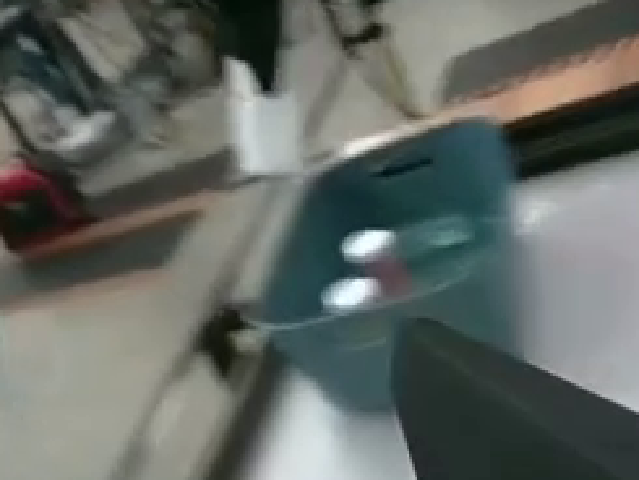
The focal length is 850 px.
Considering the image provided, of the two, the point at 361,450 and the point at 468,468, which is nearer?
the point at 468,468

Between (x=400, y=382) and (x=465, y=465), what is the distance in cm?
1.8

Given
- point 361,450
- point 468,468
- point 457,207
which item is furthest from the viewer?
point 457,207

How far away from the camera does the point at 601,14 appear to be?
3132 millimetres

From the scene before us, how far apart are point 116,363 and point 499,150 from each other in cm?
222.0

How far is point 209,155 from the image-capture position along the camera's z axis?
383.8 centimetres

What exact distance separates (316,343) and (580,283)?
164 millimetres

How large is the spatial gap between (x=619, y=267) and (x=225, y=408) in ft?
0.819

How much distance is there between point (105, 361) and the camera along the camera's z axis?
2.686 m

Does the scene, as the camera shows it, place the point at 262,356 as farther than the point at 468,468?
Yes

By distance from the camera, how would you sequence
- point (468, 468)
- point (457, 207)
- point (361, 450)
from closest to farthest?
point (468, 468), point (361, 450), point (457, 207)

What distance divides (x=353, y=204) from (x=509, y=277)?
0.186 meters

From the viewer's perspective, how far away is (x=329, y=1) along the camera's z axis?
39.07 inches

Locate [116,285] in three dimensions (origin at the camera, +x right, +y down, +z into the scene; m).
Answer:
(-0.768, 0.174, 3.113)

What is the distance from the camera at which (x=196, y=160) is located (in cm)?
388.2

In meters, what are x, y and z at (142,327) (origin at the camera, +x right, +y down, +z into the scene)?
(-0.593, 0.291, 2.766)

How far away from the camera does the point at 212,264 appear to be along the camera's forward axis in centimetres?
290.9

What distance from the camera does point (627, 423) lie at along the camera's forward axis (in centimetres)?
8.4

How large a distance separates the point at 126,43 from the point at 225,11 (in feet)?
15.023

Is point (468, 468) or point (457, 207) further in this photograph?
point (457, 207)

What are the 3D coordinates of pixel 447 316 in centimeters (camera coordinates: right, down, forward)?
(6.1, 3.9, 46.4)

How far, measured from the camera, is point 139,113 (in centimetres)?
459.6

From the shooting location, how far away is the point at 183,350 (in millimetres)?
2513
